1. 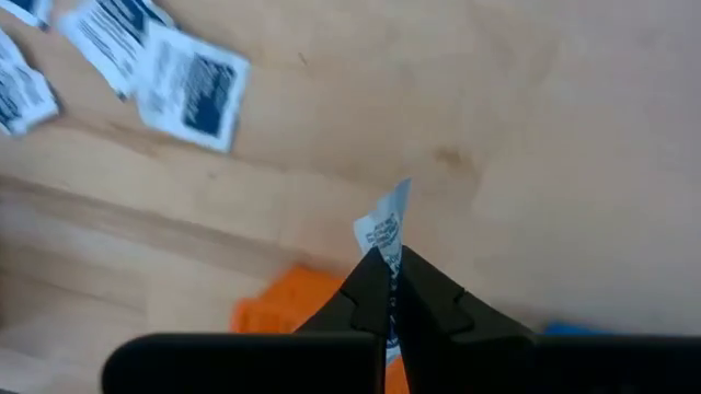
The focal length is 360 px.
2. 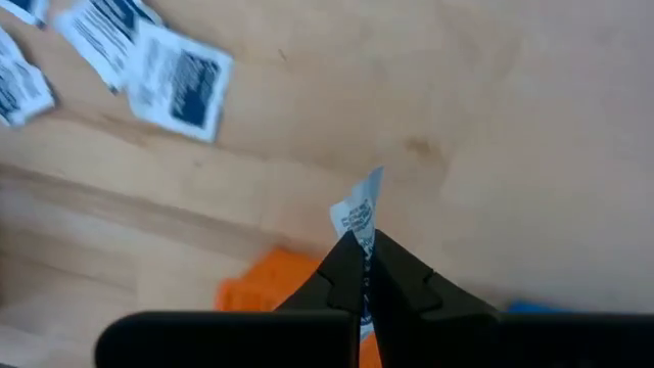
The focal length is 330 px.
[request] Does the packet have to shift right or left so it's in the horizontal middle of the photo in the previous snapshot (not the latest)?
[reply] right
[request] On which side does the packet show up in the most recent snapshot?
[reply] left
